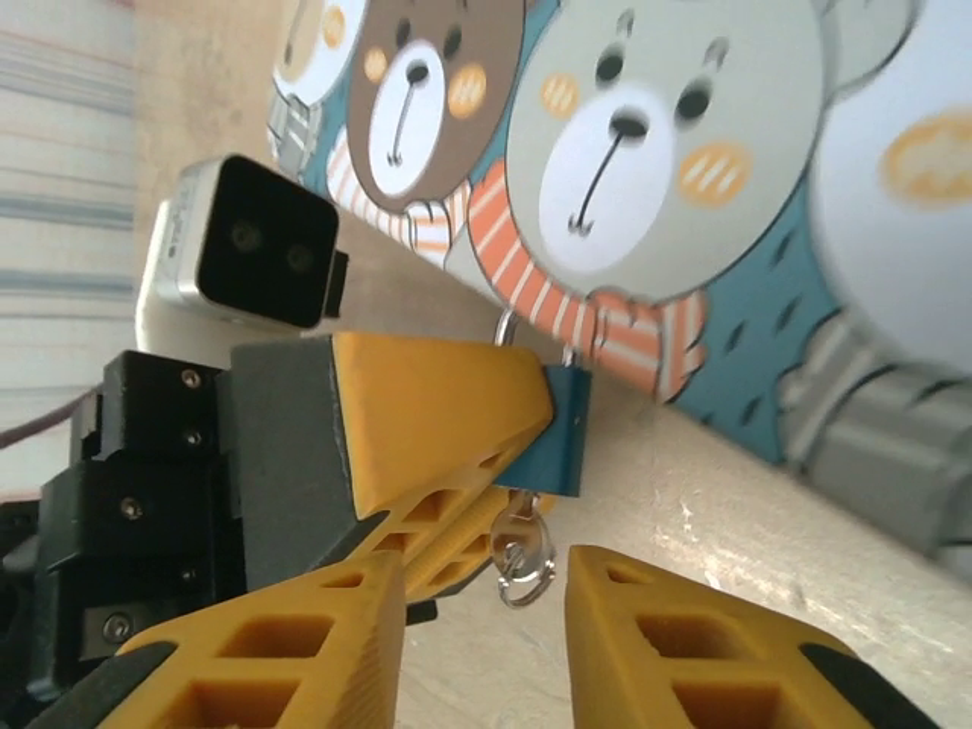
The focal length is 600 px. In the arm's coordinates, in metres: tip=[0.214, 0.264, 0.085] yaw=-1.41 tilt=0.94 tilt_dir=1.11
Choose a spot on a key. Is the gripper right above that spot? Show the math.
Key: at (524, 561)
Going straight down, the gripper lands at: (715, 506)
Error right in the image ≈ -0.014 m
Error up in the image ≈ -0.006 m
Image right, in the arm's axes = (cos(yaw), sin(yaw)) = (cos(-1.41), sin(-1.41)) = (0.160, -0.987)
Image up, in the arm's axes = (-sin(yaw), cos(yaw)) = (0.987, 0.160)
Move = error right · image right + error up · image up = -0.014 · (0.160, -0.987) + (-0.006) · (0.987, 0.160) = (-0.008, 0.013) m
Target = tip + move = (0.214, 0.264) + (-0.008, 0.013) = (0.206, 0.277) m
Length of the move = √((-0.008)² + 0.013²) = 0.015 m
Lined up (within 0.02 m)? 0.015 < 0.02, so yes
